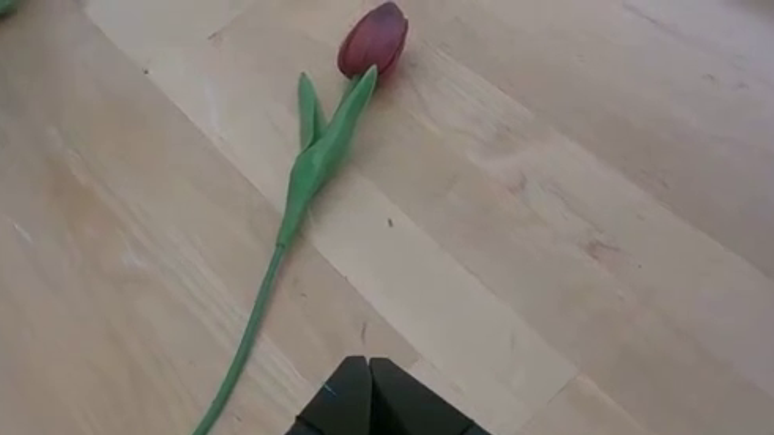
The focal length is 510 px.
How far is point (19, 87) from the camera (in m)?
0.341
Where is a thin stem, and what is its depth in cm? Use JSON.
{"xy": [205, 424], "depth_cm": 23.7}
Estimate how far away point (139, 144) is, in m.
0.307
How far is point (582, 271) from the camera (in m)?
0.240
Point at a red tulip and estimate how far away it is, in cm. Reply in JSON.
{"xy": [374, 41], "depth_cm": 27.7}
